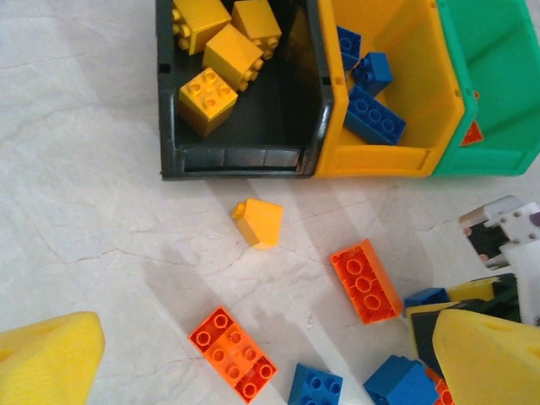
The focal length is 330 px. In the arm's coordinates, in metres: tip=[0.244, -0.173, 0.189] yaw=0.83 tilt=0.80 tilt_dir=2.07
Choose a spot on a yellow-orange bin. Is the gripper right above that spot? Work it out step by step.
Yellow-orange bin: at (380, 160)
Going straight down, the gripper lands at: (194, 312)
Offset right in the picture ~ 0.144 m
Offset up in the picture ~ 0.123 m
Picture right, in the arm's axes = (cos(yaw), sin(yaw)) = (cos(0.83), sin(0.83)) = (0.675, 0.738)
Picture up, in the arm's axes = (-sin(yaw), cos(yaw)) = (-0.738, 0.675)
Move = offset right * picture right + offset up * picture up = 0.144 * (0.675, 0.738) + 0.123 * (-0.738, 0.675) = (0.006, 0.189) m
Goal = tip + move = (0.244, -0.173) + (0.006, 0.189) = (0.250, 0.016) m
Length of the move = sqrt(0.006**2 + 0.189**2) = 0.189 m
Lined up (within 0.02 m)? 0.189 >= 0.02, so no
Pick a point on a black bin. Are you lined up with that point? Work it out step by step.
Black bin: at (232, 159)
Going straight down, the gripper lands at: (194, 312)
Offset right in the picture ~ 0.016 m
Offset up in the picture ~ 0.110 m
Picture right, in the arm's axes = (cos(yaw), sin(yaw)) = (cos(0.83), sin(0.83)) = (0.675, 0.738)
Picture up, in the arm's axes = (-sin(yaw), cos(yaw)) = (-0.738, 0.675)
Move = offset right * picture right + offset up * picture up = 0.016 * (0.675, 0.738) + 0.110 * (-0.738, 0.675) = (-0.070, 0.086) m
Goal = tip + move = (0.244, -0.173) + (-0.070, 0.086) = (0.174, -0.087) m
Length of the move = sqrt((-0.070)**2 + 0.086**2) = 0.111 m
Lined up (within 0.02 m)? 0.111 >= 0.02, so no
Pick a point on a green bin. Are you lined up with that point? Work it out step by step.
Green bin: at (485, 156)
Going straight down, the gripper lands at: (194, 312)
Offset right in the picture ~ 0.261 m
Offset up in the picture ~ 0.140 m
Picture right, in the arm's axes = (cos(yaw), sin(yaw)) = (cos(0.83), sin(0.83)) = (0.675, 0.738)
Picture up, in the arm's axes = (-sin(yaw), cos(yaw)) = (-0.738, 0.675)
Move = offset right * picture right + offset up * picture up = 0.261 * (0.675, 0.738) + 0.140 * (-0.738, 0.675) = (0.073, 0.287) m
Goal = tip + move = (0.244, -0.173) + (0.073, 0.287) = (0.317, 0.114) m
Length of the move = sqrt(0.073**2 + 0.287**2) = 0.296 m
Lined up (within 0.02 m)? 0.296 >= 0.02, so no
